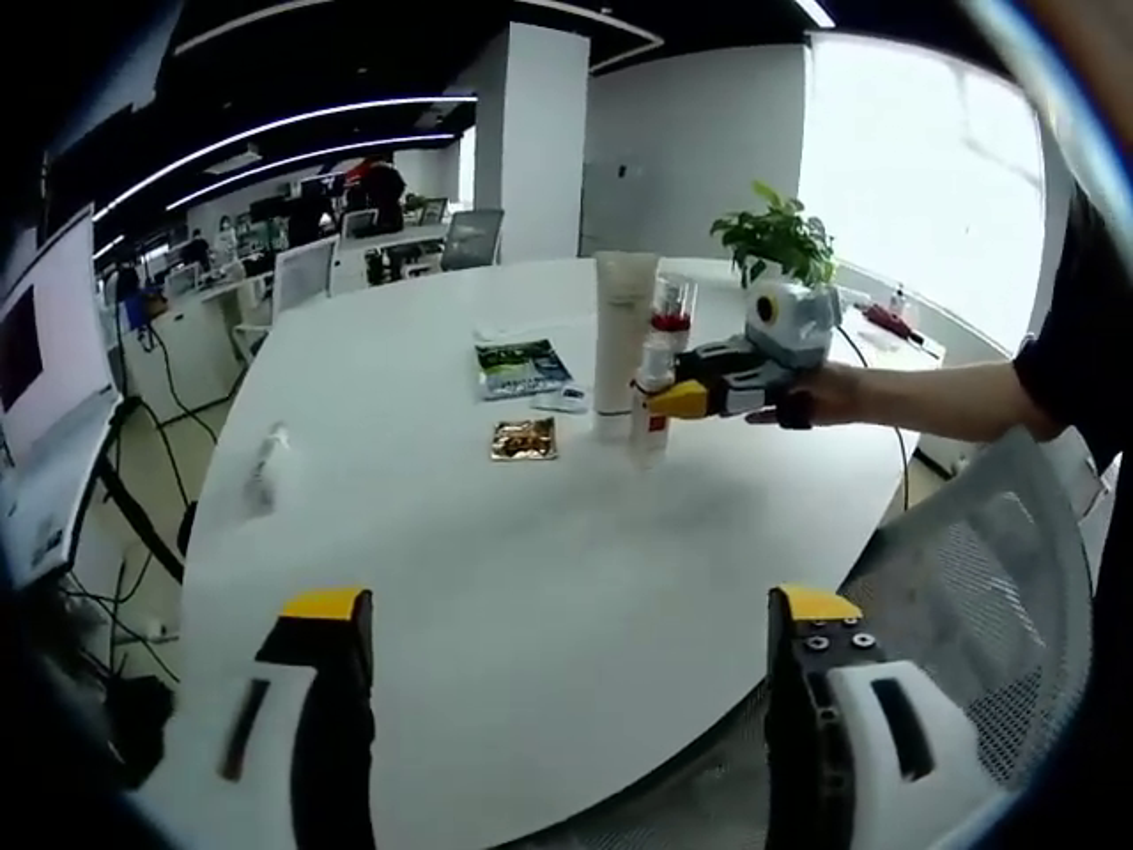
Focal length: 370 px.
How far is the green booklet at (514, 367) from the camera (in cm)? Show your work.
Actual size ≈ 11.5 cm
Opposite edges: (479, 371), (562, 362)
Apparent size = √((562 - 479)² + (371 - 362)²) = 83 px
Depth = focal length × actual size / apparent size = 370 × 11.5 / 83 = 51.3 cm
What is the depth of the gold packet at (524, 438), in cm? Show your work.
Actual size ≈ 6.4 cm
Opposite edges: (493, 438), (554, 438)
Apparent size = 554 - 493 = 61 px
Depth = focal length × actual size / apparent size = 370 × 6.4 / 61 = 38.8 cm
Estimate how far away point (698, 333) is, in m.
0.66
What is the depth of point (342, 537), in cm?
25.9
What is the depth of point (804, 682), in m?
0.05
